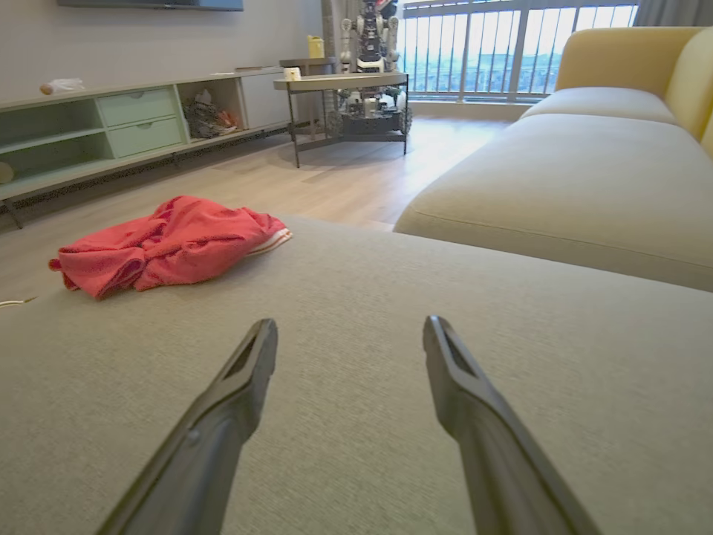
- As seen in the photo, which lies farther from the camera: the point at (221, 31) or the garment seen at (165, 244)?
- the point at (221, 31)
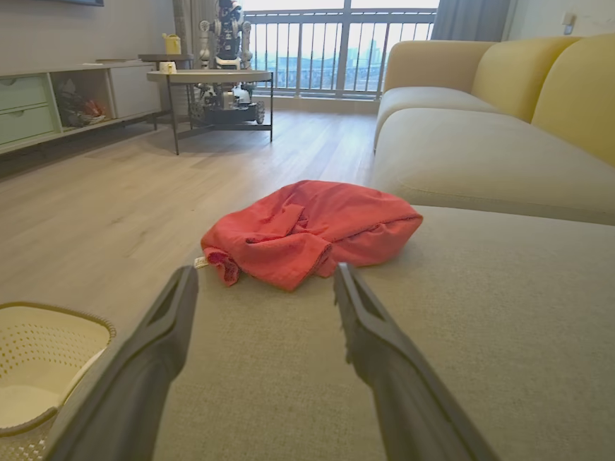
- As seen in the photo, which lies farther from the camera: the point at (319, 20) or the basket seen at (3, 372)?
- the point at (319, 20)
